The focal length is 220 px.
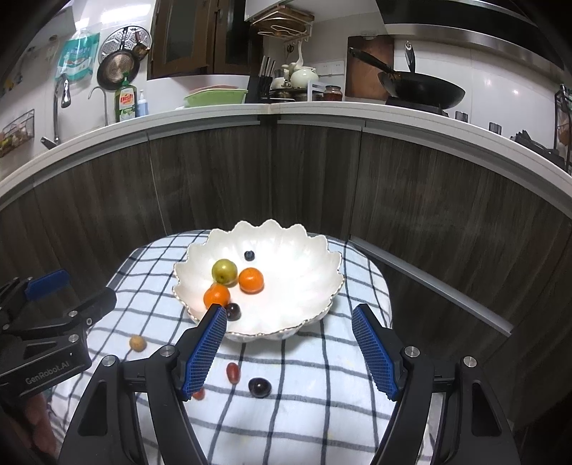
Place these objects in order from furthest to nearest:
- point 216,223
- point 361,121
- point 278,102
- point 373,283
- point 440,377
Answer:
point 278,102, point 216,223, point 361,121, point 373,283, point 440,377

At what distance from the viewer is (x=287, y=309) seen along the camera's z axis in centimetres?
35.4

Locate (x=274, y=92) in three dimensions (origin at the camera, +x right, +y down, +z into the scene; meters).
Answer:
(-0.088, -0.917, 1.080)

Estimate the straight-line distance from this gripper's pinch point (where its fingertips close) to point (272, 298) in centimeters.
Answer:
25.2

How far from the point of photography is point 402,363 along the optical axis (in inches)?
2.74

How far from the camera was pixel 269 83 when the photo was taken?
3.225 ft

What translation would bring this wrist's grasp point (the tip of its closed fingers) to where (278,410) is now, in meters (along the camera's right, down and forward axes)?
(-0.014, 0.162, 0.085)

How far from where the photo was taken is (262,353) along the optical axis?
0.946 ft

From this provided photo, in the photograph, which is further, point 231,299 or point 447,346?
point 447,346

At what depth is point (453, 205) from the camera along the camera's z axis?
0.389m

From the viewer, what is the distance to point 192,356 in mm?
73

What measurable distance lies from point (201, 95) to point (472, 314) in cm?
126.1

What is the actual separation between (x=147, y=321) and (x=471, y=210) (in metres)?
0.682

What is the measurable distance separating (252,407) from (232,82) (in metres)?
1.436

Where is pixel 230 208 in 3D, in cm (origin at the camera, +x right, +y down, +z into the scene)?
(-21.8, -13.9, 78.7)

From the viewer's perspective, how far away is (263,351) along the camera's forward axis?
0.292 metres

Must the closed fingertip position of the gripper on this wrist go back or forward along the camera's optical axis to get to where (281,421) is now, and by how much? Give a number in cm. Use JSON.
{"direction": "forward", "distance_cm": 7.2}

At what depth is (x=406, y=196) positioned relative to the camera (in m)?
0.477

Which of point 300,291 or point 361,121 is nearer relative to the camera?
point 300,291

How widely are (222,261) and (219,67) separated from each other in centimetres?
126.0

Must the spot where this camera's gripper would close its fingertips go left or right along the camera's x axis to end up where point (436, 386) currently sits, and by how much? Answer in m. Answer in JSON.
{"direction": "right", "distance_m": 0.058}

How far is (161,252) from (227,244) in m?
0.188

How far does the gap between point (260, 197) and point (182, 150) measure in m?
0.371

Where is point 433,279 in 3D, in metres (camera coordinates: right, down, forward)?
(0.383, 0.089, 0.490)

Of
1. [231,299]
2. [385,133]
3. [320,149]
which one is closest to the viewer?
[231,299]

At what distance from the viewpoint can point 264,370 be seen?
10.40 inches

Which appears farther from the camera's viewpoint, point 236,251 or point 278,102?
point 278,102
